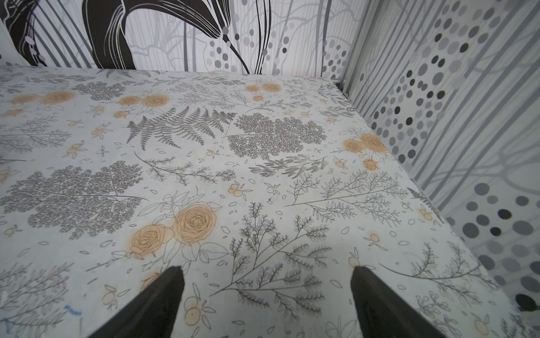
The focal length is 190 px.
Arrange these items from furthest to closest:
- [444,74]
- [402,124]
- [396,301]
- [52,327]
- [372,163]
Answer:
1. [402,124]
2. [444,74]
3. [372,163]
4. [52,327]
5. [396,301]

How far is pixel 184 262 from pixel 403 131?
39.9 cm

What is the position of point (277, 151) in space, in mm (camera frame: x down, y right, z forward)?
(-23, 14, 265)

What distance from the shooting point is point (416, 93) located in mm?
332

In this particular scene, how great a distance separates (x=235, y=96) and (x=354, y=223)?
0.933ft

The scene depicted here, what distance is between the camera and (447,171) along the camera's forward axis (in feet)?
0.92

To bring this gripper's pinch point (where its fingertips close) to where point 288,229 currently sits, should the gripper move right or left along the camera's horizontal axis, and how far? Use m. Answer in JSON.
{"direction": "right", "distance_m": 0.020}

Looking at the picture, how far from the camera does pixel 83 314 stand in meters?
0.13

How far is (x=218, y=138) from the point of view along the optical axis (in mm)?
272

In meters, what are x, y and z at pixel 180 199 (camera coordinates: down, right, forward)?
(0.030, -0.092, 0.200)

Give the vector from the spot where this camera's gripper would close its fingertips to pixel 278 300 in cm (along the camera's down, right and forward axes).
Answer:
(4.6, 0.8, 5.4)

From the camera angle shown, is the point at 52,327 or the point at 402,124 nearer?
the point at 52,327

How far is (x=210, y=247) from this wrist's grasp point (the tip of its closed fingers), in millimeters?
93

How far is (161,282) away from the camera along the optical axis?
0.261 ft

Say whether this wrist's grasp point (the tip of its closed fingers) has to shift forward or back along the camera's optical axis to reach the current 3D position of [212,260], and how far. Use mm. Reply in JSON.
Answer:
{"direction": "forward", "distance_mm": 68}

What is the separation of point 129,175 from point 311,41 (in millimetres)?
452

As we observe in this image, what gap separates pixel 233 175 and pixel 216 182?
0.071ft

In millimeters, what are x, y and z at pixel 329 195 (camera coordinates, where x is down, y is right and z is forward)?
(29, 74, 224)

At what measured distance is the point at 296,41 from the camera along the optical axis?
0.44 meters

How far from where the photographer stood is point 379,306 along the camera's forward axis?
0.241ft

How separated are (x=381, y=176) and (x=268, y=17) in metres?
0.38

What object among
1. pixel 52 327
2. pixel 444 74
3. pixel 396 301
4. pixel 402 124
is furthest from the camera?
pixel 402 124

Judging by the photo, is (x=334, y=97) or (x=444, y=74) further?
(x=334, y=97)

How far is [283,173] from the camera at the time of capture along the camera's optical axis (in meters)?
0.24

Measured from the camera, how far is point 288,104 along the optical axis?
1.161ft

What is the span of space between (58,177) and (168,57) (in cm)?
32.2

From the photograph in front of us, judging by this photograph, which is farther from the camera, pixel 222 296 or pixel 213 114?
pixel 213 114
